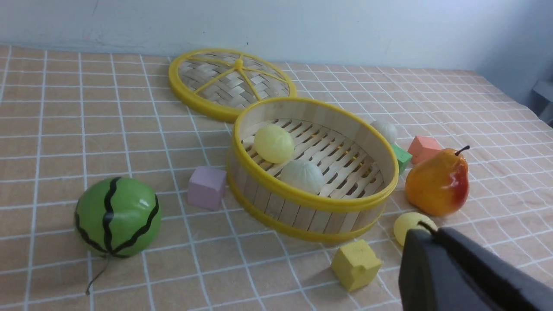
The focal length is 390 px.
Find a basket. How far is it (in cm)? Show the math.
Pixel: (329, 217)
Endpoints: (231, 144), (388, 196)
Size in the image = √((388 − 231)² + (196 − 144)²) = 165 px
Physical size ≈ 19.4 cm
Depth = focal length × physical size / size in the image = 390 × 19.4 / 165 = 45.9 cm
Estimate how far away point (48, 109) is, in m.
0.52
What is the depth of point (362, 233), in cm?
48.0
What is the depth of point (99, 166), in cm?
46.7
